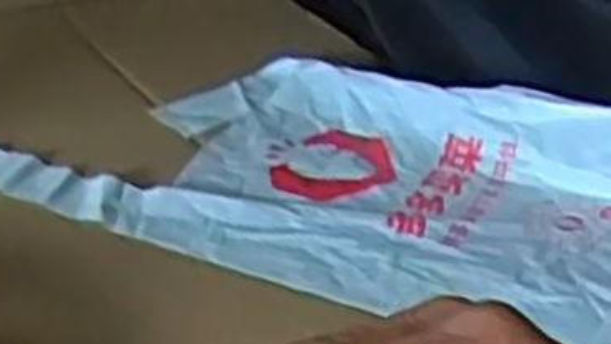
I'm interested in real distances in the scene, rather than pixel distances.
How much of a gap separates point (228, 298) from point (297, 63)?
28.7 centimetres

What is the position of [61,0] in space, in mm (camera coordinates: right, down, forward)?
(-206, -145, 1006)

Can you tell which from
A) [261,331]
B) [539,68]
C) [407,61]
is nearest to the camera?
[261,331]

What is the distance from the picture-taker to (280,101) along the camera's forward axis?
873 mm

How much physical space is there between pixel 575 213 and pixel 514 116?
3.26 inches

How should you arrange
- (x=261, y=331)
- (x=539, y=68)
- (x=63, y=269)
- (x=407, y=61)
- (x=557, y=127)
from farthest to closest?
(x=407, y=61)
(x=539, y=68)
(x=557, y=127)
(x=63, y=269)
(x=261, y=331)

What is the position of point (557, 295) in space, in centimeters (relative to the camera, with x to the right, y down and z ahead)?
(14.1, 6.9, 65.8)

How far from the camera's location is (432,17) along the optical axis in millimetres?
955

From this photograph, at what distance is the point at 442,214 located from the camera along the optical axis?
2.412 feet

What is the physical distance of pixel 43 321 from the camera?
2.102 ft

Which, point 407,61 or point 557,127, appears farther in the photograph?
point 407,61

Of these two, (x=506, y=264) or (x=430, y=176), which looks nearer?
(x=506, y=264)

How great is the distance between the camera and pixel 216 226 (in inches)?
28.20

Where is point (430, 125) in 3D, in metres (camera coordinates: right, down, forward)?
(0.087, -0.032, 0.820)

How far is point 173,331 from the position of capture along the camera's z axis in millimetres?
624

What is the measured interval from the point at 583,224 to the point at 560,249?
0.037 m

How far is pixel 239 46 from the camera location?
0.999 metres

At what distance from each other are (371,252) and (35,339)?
7.92 inches

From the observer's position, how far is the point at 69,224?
719 millimetres

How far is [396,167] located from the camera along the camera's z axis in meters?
0.797

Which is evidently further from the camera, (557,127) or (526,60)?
(526,60)

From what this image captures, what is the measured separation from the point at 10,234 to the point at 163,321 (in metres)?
0.137

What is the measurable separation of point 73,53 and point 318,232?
32.1cm
